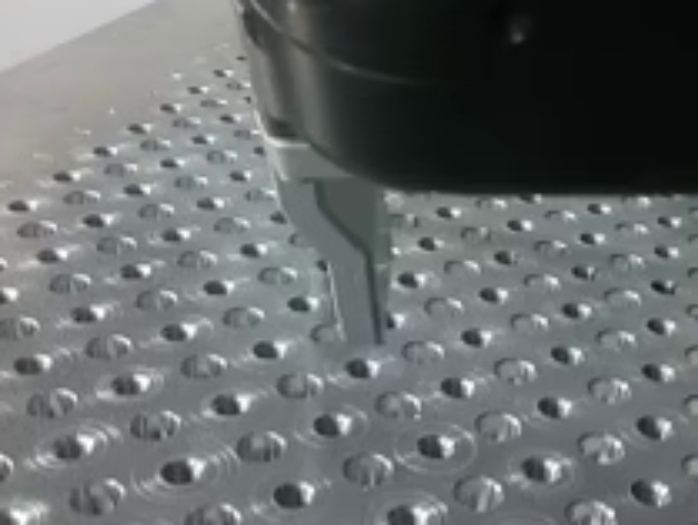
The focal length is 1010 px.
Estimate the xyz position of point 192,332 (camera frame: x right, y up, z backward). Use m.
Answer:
(-0.033, -0.015, -0.221)

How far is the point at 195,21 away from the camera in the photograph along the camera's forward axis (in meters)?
0.424

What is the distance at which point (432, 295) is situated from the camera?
237 mm

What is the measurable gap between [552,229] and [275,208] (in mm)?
74

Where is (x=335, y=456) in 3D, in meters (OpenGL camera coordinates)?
(-0.002, -0.035, -0.184)

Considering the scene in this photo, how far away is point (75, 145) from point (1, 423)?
13.0 centimetres

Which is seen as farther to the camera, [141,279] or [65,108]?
[65,108]

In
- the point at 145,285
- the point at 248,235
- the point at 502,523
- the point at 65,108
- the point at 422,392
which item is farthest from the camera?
the point at 65,108

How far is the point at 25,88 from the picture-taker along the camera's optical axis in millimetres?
344

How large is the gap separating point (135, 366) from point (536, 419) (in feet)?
0.262

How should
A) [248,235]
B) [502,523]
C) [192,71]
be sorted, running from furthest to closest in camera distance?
[192,71], [248,235], [502,523]

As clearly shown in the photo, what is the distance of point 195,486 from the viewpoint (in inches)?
6.98

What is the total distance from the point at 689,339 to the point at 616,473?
55 millimetres

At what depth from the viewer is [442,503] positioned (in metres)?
0.174

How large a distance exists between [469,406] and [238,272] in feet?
0.232

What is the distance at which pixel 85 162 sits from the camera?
0.294 m

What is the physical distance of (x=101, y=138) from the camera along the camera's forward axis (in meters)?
0.309

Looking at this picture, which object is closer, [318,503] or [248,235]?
[318,503]

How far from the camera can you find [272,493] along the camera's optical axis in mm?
176

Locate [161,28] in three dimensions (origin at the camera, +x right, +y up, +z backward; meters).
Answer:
(-0.072, 0.091, -0.411)

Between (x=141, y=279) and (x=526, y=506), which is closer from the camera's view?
(x=526, y=506)

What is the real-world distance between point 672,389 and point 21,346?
0.132 metres

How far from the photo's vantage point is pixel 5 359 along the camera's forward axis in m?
0.208
